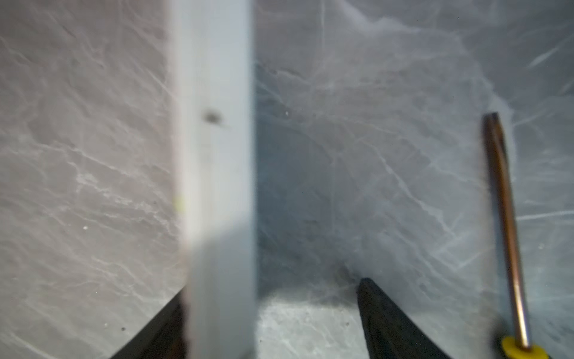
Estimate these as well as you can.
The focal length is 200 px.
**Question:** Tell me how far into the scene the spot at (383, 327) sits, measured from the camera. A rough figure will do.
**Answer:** ~7 cm

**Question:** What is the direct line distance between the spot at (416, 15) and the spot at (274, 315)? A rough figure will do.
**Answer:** ~14 cm

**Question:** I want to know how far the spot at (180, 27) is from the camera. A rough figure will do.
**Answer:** ~9 cm

